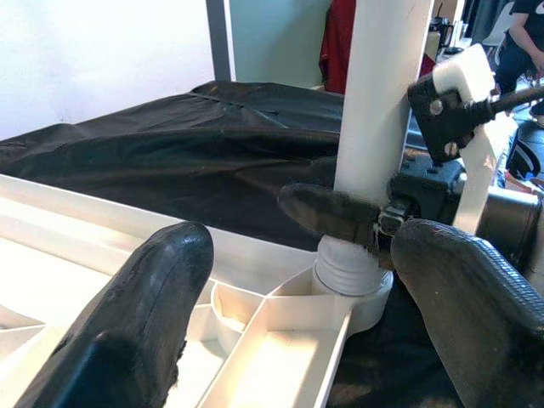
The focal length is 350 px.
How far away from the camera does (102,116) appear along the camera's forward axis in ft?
1.924

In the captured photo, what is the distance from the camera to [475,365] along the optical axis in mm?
69

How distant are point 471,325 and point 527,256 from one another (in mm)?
126

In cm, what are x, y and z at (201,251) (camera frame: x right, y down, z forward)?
(-1.9, 1.2, 8.9)

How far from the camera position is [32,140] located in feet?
1.391

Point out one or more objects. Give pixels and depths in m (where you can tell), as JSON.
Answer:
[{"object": "leg", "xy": [378, 93], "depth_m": 0.170}, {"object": "person", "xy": [527, 34]}]

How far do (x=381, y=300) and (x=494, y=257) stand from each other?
0.156 m

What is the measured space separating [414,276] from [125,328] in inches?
2.74

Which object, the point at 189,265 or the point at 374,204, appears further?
the point at 374,204

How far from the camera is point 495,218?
17.1 cm

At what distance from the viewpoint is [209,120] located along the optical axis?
579 millimetres

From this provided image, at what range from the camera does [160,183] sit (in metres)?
0.378

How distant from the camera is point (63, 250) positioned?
0.272m

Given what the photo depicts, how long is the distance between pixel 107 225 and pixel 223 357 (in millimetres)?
162

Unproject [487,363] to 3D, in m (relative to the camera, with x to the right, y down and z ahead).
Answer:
(0.039, 0.029, 0.065)

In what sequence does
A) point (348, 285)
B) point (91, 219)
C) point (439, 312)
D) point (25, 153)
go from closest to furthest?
1. point (439, 312)
2. point (348, 285)
3. point (91, 219)
4. point (25, 153)

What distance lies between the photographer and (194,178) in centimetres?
38.7

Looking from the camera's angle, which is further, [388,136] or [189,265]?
[388,136]
